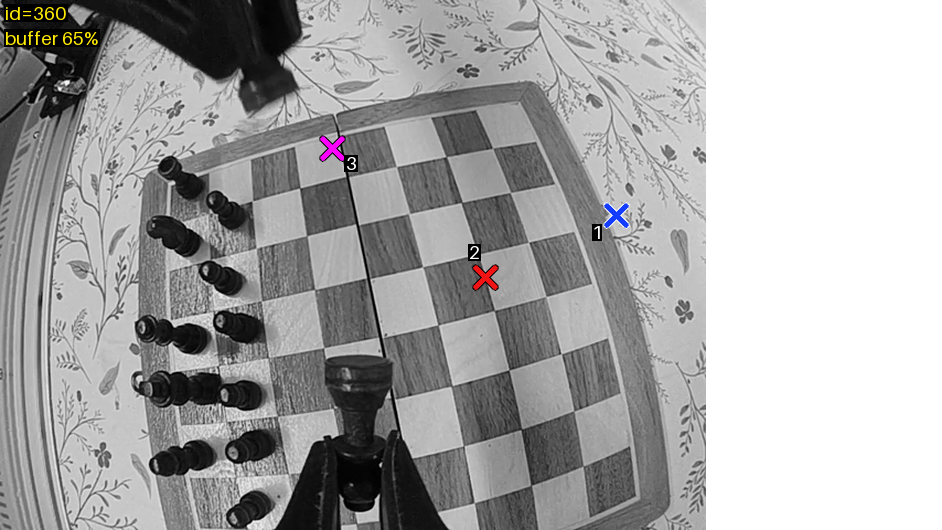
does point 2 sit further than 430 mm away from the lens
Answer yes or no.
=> no
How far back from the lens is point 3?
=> 219 mm
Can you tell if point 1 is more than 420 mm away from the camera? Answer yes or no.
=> no
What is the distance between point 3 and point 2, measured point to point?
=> 116 mm
